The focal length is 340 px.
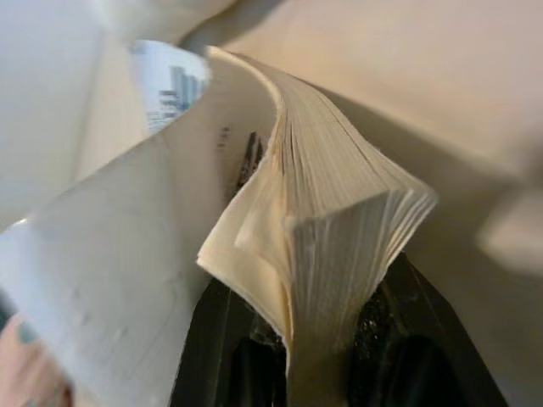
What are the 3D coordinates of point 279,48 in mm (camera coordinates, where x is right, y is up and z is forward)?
(3, 56, 128)

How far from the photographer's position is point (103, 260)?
0.07 m

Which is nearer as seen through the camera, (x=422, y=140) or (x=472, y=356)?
(x=472, y=356)

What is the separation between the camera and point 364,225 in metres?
0.06

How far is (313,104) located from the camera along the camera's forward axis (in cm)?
9.5

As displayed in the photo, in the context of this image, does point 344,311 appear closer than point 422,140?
Yes

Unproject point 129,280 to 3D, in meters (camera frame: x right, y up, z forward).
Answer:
(-0.028, -0.016, 0.068)

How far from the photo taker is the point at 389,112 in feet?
0.31

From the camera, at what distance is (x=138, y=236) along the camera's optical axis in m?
0.07

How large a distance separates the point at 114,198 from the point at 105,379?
35 mm

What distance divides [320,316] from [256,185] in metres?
0.03

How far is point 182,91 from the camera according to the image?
128mm

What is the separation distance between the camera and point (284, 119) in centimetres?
8.5

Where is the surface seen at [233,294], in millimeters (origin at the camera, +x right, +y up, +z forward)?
(-7, -18, 64)

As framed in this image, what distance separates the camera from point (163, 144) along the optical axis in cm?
7.7

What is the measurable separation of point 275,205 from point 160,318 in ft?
0.11

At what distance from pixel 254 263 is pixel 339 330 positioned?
0.02 metres

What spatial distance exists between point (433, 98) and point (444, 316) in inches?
2.06

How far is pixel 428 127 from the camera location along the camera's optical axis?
0.09m
